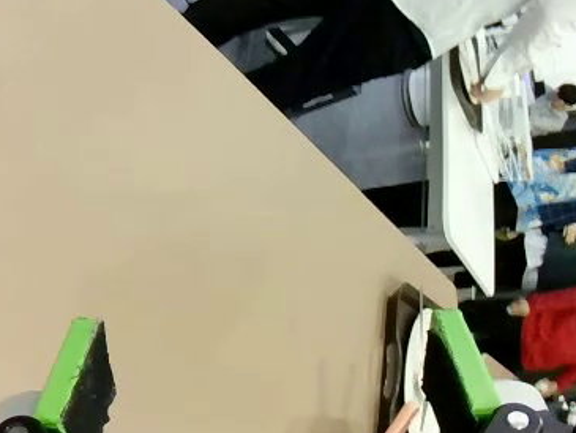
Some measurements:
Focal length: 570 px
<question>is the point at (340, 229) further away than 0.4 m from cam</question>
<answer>Yep.</answer>
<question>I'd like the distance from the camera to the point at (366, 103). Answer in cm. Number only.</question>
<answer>306.9</answer>
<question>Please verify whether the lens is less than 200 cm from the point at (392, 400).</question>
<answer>Yep.</answer>
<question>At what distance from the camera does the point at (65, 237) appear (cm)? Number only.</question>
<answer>37.6</answer>
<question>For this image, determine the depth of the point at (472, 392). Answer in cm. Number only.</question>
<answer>10.6</answer>
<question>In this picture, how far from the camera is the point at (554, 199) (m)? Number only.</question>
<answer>1.873</answer>
